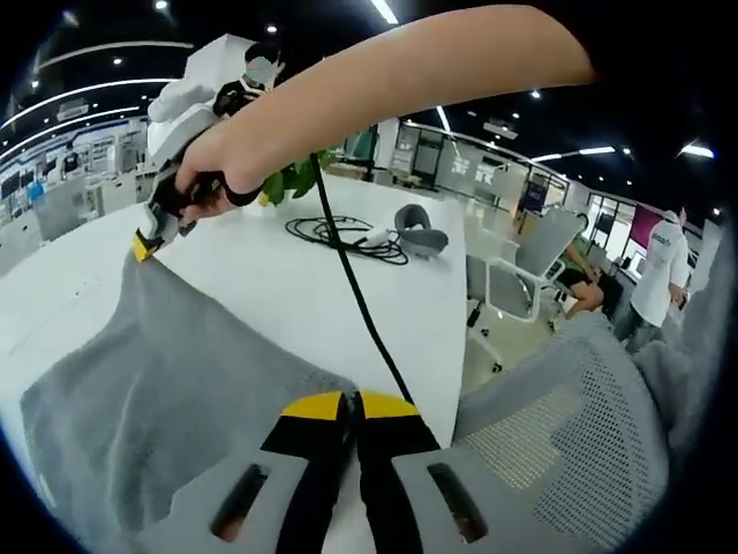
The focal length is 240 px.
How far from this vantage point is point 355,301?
37.5cm

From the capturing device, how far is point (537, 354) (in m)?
0.18

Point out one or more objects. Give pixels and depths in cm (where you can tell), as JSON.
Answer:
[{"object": "coil", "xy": [340, 230]}, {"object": "grey towel", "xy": [163, 380]}, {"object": "mesh chair", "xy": [577, 427]}, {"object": "grey headset", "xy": [419, 226]}, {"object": "black cable", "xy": [352, 283]}, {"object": "white table", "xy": [287, 277], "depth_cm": 39.9}]

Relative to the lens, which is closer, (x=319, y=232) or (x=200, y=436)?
(x=200, y=436)

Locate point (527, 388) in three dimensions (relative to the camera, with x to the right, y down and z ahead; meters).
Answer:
(0.162, 0.103, 0.180)

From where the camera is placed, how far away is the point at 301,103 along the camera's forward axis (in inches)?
3.96

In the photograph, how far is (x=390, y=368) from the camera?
270 mm

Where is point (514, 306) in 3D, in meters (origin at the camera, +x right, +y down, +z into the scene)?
(0.771, 0.123, 1.047)

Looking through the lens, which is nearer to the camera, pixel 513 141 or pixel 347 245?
pixel 347 245

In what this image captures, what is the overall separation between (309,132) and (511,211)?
6330mm

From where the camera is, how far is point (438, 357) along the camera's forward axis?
11.80 inches

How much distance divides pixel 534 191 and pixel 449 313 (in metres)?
6.24

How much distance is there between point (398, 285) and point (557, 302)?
2643 mm

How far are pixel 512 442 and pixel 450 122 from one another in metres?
6.35

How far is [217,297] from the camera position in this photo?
31.7cm

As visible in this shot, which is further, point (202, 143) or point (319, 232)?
point (319, 232)

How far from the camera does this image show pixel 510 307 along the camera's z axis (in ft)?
3.40

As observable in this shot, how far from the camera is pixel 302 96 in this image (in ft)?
0.32
